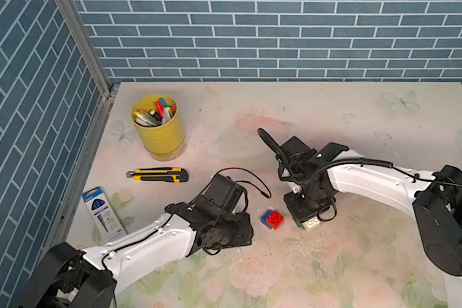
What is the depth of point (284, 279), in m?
0.859
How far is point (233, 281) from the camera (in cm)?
85.3
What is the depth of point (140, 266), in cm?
52.1
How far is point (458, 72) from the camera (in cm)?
123.8
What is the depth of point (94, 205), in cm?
95.6
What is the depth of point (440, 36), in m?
1.131
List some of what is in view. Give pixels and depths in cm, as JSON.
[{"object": "yellow pen cup", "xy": [157, 117], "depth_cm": 101.0}, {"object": "yellow black utility knife", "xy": [176, 175], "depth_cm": 100.9}]
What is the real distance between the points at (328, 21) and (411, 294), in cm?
71.4
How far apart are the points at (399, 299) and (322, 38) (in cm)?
70.3
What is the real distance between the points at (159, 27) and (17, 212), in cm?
57.9
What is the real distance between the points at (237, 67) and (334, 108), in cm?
32.9
